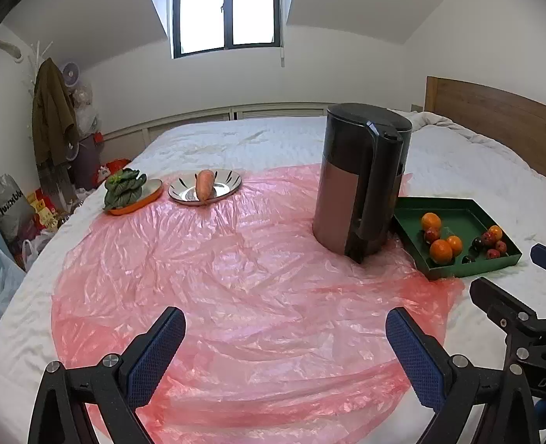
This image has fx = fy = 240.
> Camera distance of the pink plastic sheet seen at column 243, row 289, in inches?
12.0 inches.
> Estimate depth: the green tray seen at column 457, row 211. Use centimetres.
47.2 centimetres.
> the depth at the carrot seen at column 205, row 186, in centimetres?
53.4 centimetres.
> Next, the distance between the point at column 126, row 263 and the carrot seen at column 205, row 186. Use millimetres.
256 millimetres.
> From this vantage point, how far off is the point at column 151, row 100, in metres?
1.681 metres.
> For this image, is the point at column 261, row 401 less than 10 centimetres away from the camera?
No.
